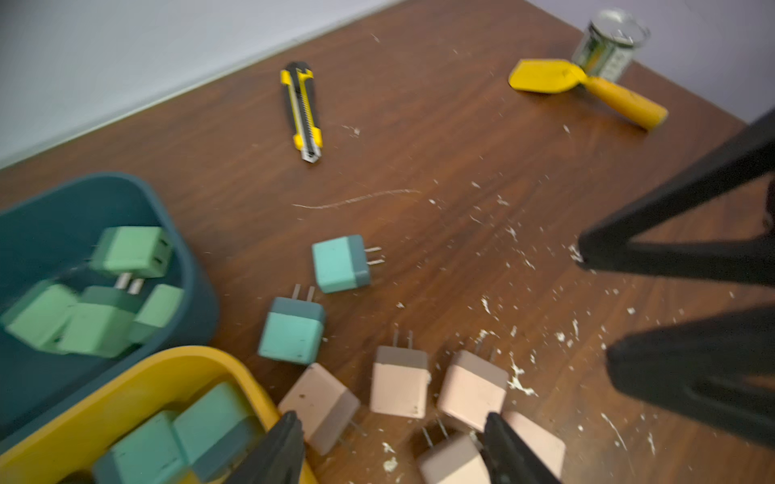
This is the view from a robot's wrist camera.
Question: For the teal plug at <292, 336>, what's the left/right correction for the gripper in cm? Reply in plain English.
Answer: Roughly 7.4 centimeters left for the teal plug at <292, 336>.

Question: What depth does the camera see the yellow tray at <168, 380> at in cm? Reply in plain English.
Answer: Looks like 17.9 centimeters.

Question: How far does the TCP still need to travel forward to reach the level of the teal plug at <292, 336> in cm? Reply in plain English.
Answer: Roughly 10.0 centimeters.

Question: By how much, and which way, is the yellow tray at <168, 380> off to the side of the gripper in cm? Reply in plain English.
Answer: It's 14.6 centimeters left.

